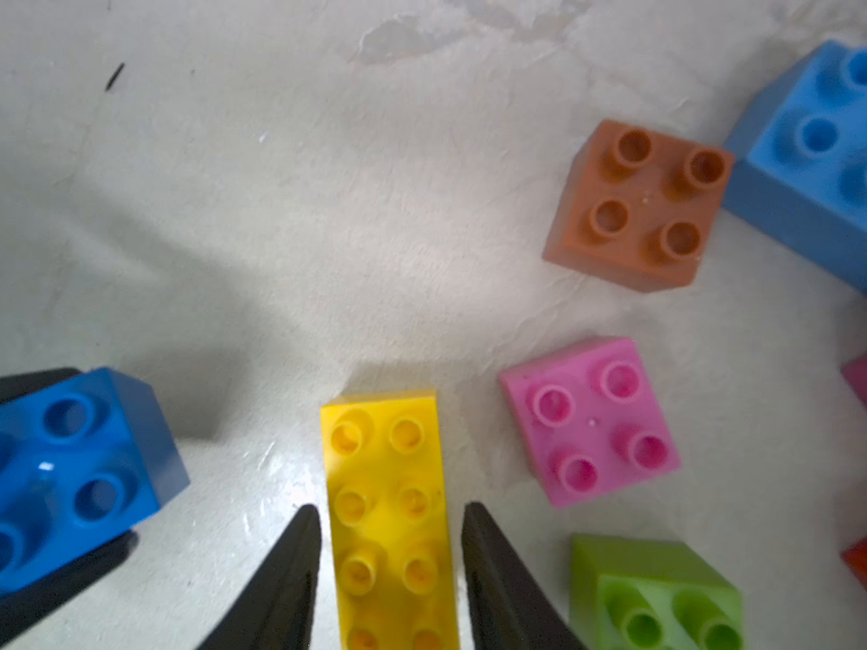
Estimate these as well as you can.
the yellow oblong brick at (387, 451) depth from viewpoint (inches): 4
Image up/down needed from the gripper axis for the yellow oblong brick at (387, 451): up
